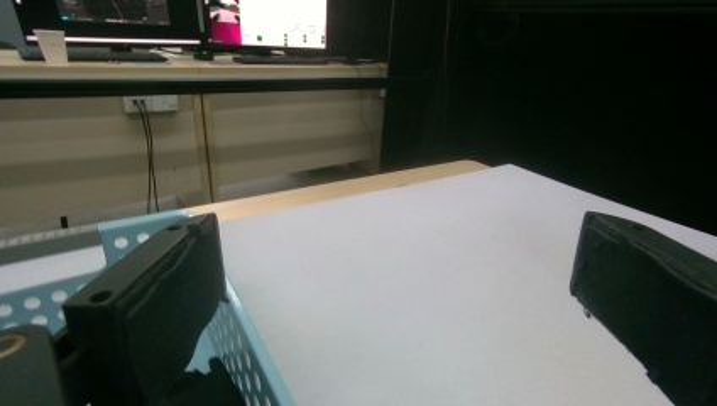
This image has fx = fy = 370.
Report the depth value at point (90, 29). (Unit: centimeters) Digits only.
139.8
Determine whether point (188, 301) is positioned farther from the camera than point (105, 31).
No.
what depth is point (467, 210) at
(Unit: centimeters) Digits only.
52.8
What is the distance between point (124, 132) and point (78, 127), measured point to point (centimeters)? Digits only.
12.6
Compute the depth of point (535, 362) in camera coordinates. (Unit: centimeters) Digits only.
28.7
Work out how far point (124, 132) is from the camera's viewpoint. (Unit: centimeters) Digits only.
125.4
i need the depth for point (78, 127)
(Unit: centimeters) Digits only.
117.0
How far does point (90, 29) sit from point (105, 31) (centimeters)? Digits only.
4.8
